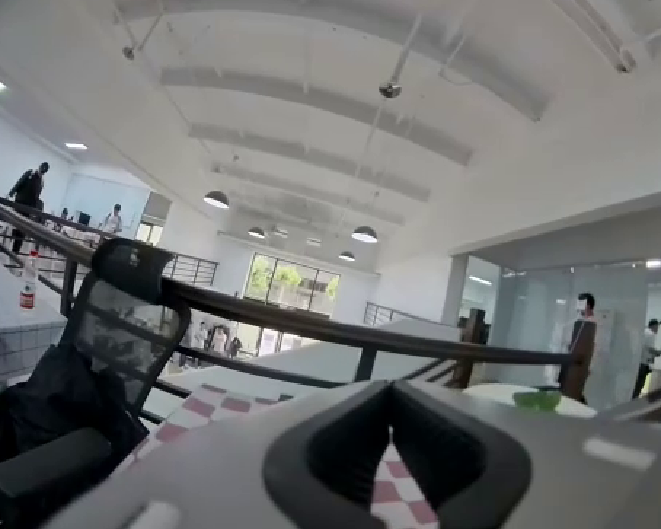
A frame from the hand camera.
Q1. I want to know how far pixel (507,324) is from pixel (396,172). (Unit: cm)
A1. 379 cm

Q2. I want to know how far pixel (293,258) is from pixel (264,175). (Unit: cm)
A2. 216 cm

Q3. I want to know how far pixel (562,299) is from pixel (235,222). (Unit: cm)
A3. 766 cm

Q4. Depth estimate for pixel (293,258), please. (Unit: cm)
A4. 586 cm

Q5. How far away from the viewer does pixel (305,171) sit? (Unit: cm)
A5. 456 cm

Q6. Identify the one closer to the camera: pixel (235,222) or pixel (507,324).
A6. pixel (507,324)

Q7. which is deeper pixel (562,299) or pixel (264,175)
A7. pixel (264,175)

